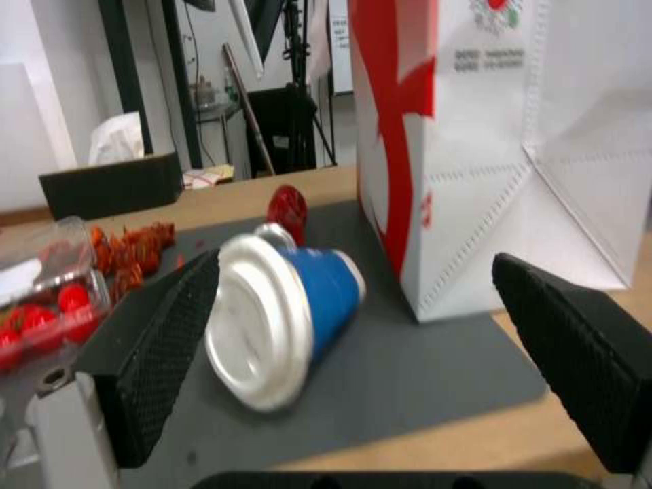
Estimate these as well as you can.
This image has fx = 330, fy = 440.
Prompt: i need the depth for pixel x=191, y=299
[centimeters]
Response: 10.0 cm.

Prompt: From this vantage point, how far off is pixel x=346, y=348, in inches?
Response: 8.8 in.

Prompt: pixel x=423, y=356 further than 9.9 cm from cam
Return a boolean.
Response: True

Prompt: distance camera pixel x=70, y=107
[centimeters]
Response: 75.0 cm.

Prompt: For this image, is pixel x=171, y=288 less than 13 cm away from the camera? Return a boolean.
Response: True

